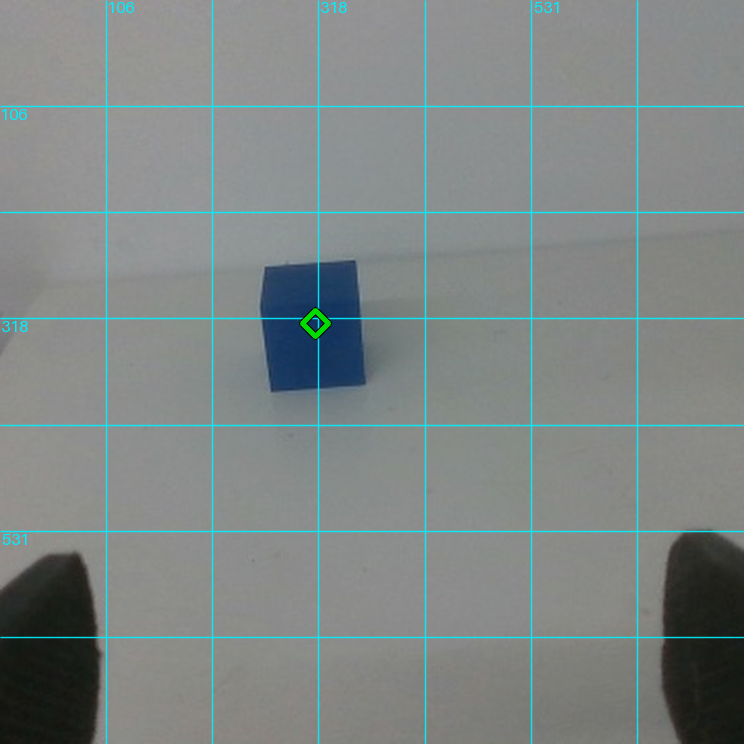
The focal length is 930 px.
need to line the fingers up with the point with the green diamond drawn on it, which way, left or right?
left
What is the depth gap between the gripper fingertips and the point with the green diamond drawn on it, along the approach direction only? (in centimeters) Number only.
34.9
